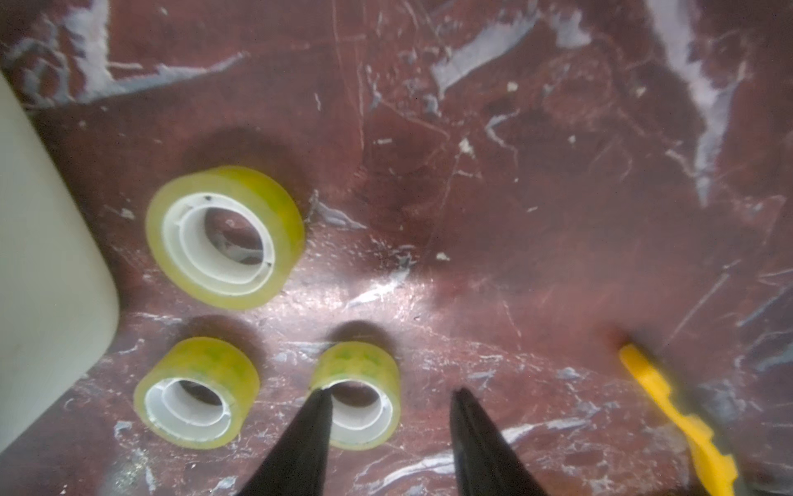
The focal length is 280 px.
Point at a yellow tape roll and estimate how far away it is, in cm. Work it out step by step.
Location: (199, 424)
Edges: (162, 358), (239, 432)
Size in pixels = √((239 - 162)² + (432 - 358)²) = 107 px
Real size ≈ 4.5 cm
Depth = focal length × real size / size in pixels = 280 × 4.5 / 107 = 11.8 cm
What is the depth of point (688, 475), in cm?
16.1
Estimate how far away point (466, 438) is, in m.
0.080
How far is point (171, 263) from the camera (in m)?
0.096
